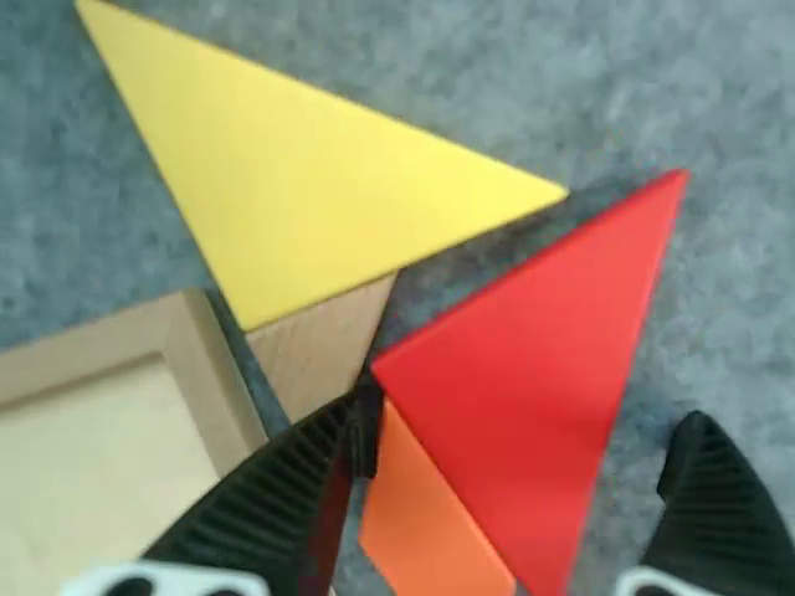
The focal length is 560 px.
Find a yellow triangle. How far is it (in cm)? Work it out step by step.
Position in the image: (311, 186)
Endpoints: (233, 310), (323, 91)
Apparent size = √((323 - 233)² + (310 - 91)²) = 237 px
Physical size ≈ 4.6 cm
Depth = focal length · physical size / apparent size = 560 · 4.6 / 237 = 10.9 cm
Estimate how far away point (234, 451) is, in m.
0.12
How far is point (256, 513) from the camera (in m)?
0.09
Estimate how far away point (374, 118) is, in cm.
10.1
